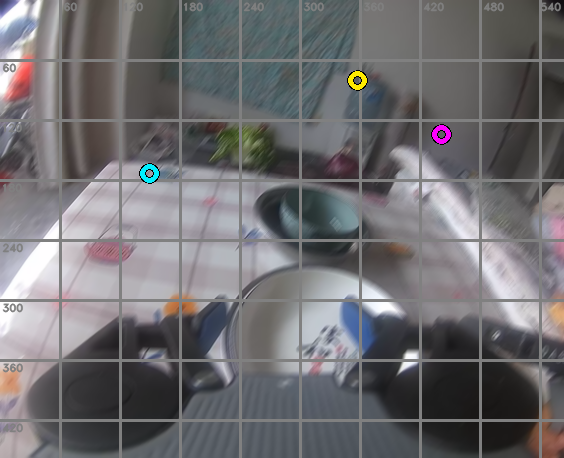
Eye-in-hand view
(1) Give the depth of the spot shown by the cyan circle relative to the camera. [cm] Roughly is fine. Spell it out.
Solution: Forty-five centimetres.
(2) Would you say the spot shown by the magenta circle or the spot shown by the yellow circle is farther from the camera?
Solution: The spot shown by the magenta circle.
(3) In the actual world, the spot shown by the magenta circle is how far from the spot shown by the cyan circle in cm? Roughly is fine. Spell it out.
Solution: Two hundred thirty-six centimetres.
